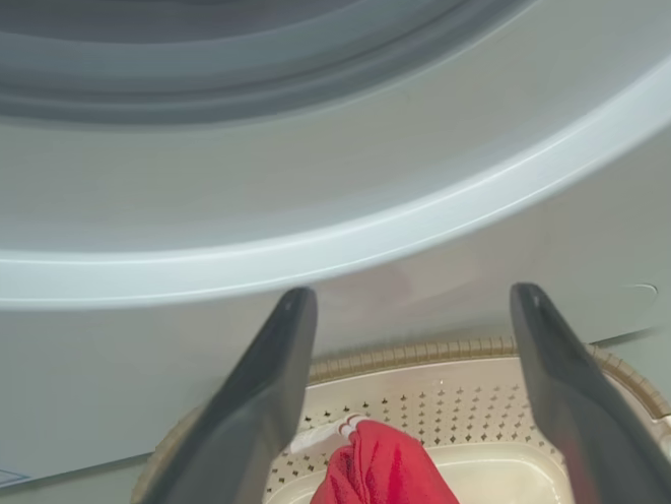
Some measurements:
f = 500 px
- The spot at pixel x=480, y=430 is less than 0.8 m from camera, true?
- Yes.
- What's the range from the camera to the spot at pixel x=324, y=420?
- 0.310 m.
- Can you estimate how far the spot at pixel x=341, y=466 is from the grey gasket at x=62, y=59?
- 0.202 m.
- Not the pixel distance, the real one: how far is the spot at pixel x=324, y=420 from the spot at pixel x=480, y=430?
- 0.117 m.
- The spot at pixel x=469, y=301 and the spot at pixel x=573, y=90: distance?
- 0.125 m.
- Distance from the spot at pixel x=346, y=486 to the spot at pixel x=173, y=286?
- 0.122 m.
- Depth to the grey gasket at x=62, y=59, please.
- 0.149 m.
- Is the spot at pixel x=469, y=301 or is the spot at pixel x=573, y=90 the farther one from the camera?
- The spot at pixel x=469, y=301.
